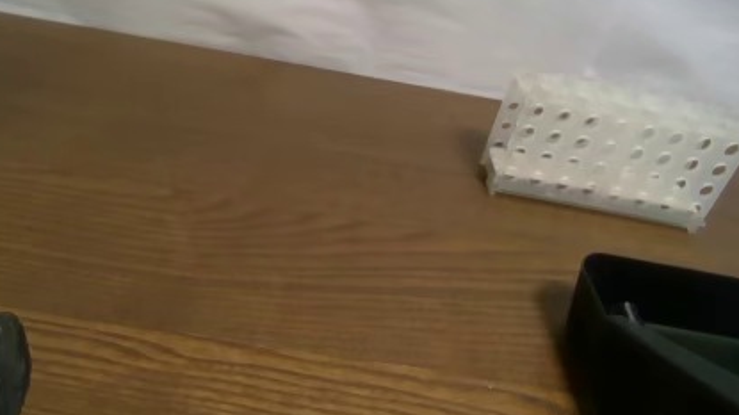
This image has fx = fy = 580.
[request] Tell me how far the end effector's fingertips are from the rack located at (615, 150).
[reply] 443 mm
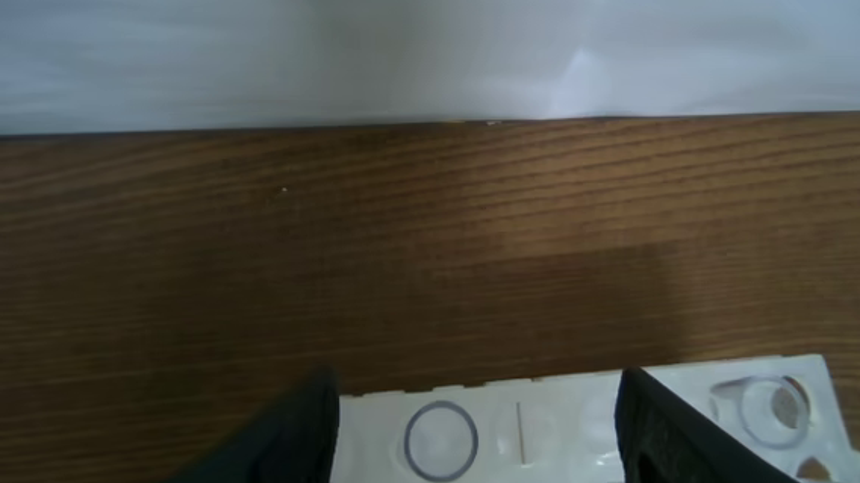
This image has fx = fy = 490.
[request] Tell me how far the end effector's fingertips are from the test tube located at (441, 438).
[reply] 52 mm
